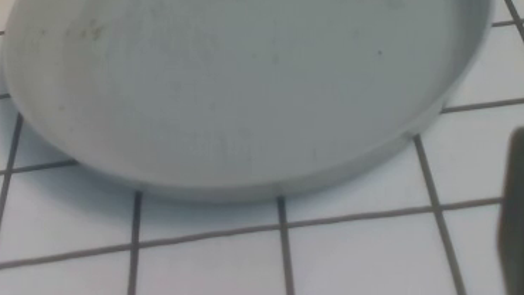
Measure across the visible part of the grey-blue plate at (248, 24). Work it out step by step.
True size ≈ 19.1 cm
Edges: (3, 55), (492, 11)
Size in pixels = √((492 − 3)² + (55 − 11)²) = 491 px
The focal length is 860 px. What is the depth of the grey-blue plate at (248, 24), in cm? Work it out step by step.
Distance from the camera = focal length × true size / size in pixels = 860 × 19.1 / 491 = 33.5 cm
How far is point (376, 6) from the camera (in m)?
0.351
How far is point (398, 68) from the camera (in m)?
0.322
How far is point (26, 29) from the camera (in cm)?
36.2
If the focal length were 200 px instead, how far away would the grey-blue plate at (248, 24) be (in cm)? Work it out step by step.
Distance from the camera = focal length × true size / size in pixels = 200 × 19.1 / 491 = 7.8 cm
